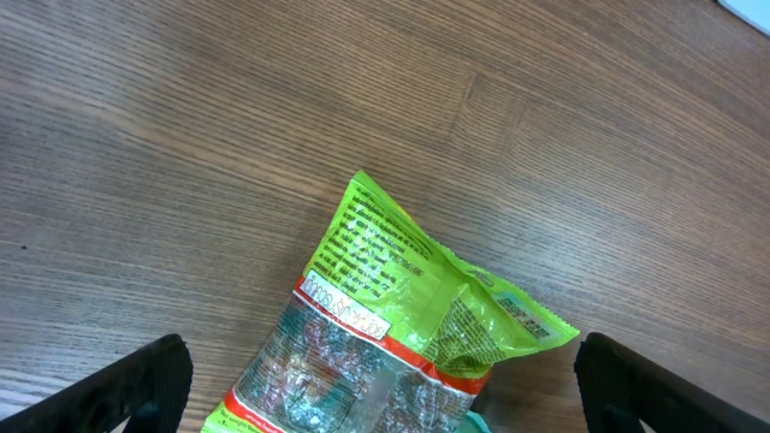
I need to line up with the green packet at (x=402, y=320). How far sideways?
0.009 m to the right.
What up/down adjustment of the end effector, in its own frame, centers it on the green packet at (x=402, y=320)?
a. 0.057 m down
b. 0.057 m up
a.
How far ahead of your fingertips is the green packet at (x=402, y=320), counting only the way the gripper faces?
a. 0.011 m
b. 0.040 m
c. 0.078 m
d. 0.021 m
c.
